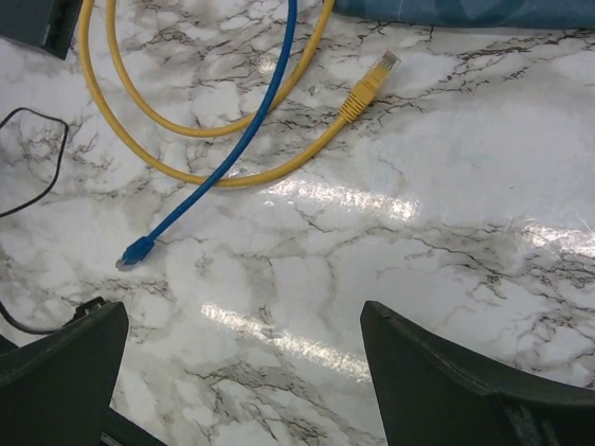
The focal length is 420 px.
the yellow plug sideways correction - Right: 68 millimeters
